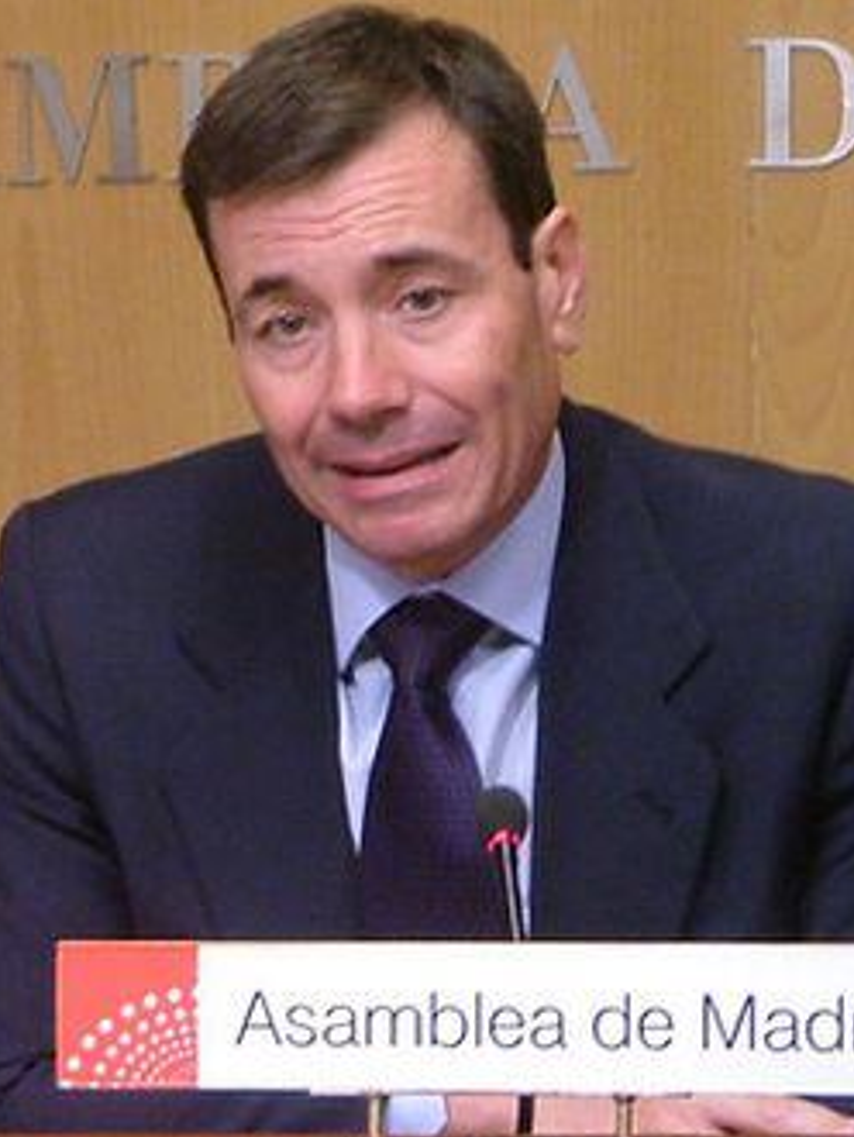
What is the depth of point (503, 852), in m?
4.540
